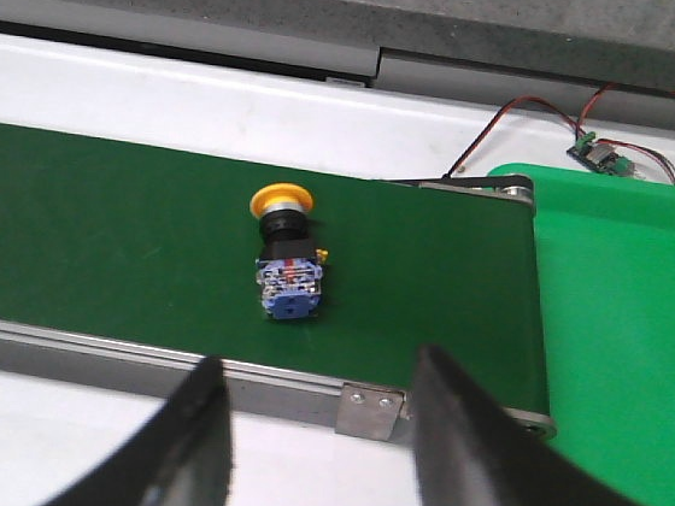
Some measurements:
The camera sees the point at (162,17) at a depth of 529 millimeters.
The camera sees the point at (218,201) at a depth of 382 millimeters.
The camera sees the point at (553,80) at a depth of 543 millimeters.
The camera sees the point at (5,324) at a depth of 317 millimeters.
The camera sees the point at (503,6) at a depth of 501 millimeters.
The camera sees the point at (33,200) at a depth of 367 millimeters.
